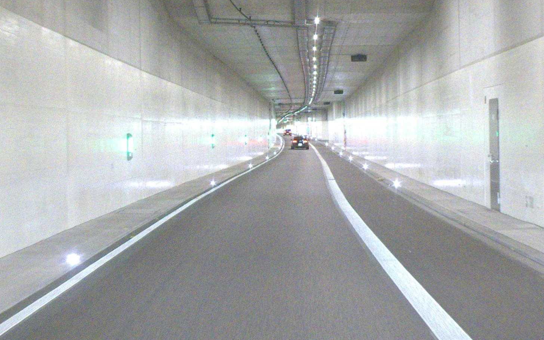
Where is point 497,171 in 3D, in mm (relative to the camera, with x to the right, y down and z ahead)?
(4659, 37, 26461)

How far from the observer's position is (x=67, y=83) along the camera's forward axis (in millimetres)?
19297

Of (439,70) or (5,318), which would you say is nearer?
(5,318)

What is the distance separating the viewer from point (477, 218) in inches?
883

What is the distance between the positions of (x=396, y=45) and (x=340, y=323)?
42.4 metres

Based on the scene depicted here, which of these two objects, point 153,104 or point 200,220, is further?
point 153,104

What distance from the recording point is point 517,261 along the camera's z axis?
1523 cm

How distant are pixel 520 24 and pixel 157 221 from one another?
24.2 feet

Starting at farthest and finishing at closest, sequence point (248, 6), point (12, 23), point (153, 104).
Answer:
point (248, 6)
point (153, 104)
point (12, 23)

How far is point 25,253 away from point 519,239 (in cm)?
683

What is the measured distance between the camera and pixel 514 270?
14335 millimetres

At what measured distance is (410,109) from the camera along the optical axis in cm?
5025

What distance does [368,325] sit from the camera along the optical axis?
408 inches

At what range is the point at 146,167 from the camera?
28522mm

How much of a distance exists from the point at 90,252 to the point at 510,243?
225 inches

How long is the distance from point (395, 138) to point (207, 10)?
90.9 ft

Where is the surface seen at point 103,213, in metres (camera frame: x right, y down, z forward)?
(-2.95, 0.76, 22.52)

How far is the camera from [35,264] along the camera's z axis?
1536 centimetres

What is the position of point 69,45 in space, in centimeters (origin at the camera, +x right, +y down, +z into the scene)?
(-310, -189, 1964)

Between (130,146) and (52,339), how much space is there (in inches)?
638

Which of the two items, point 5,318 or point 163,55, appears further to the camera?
point 163,55

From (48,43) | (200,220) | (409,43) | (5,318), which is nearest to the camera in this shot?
(5,318)

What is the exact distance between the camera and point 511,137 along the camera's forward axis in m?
24.4
